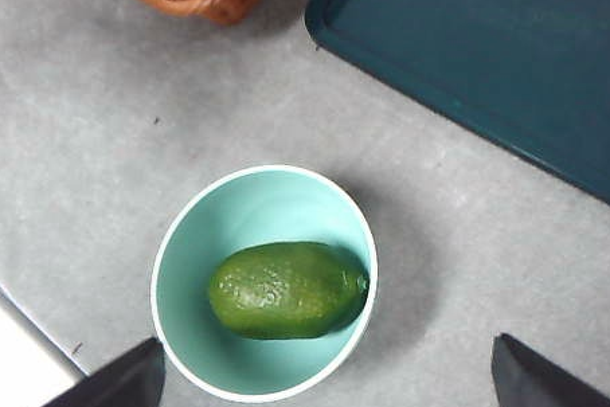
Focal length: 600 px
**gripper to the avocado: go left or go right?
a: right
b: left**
b

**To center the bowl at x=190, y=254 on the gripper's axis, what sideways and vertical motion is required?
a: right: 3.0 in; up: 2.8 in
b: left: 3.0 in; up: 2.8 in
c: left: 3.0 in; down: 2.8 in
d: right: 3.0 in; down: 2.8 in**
c

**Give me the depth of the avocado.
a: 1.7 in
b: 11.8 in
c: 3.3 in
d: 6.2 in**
b

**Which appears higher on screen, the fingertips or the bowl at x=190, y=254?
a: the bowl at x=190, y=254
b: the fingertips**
a

